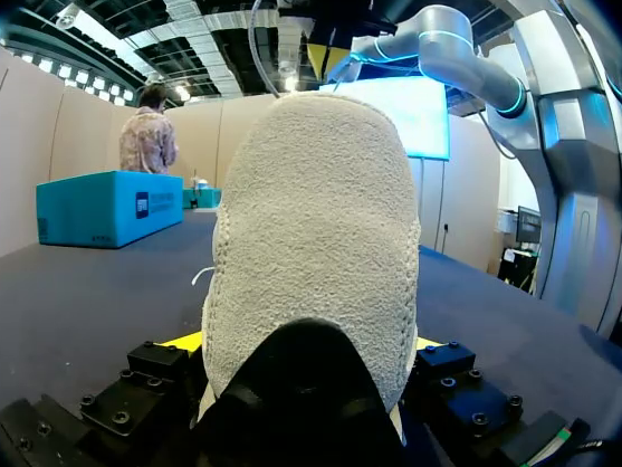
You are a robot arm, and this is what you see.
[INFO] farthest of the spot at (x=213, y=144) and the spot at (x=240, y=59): spot at (x=240, y=59)
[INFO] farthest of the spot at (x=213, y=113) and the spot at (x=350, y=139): spot at (x=213, y=113)
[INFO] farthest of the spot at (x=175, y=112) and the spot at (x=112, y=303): spot at (x=175, y=112)
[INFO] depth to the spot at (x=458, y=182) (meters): 2.13
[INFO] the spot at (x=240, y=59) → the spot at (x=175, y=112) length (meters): 2.48
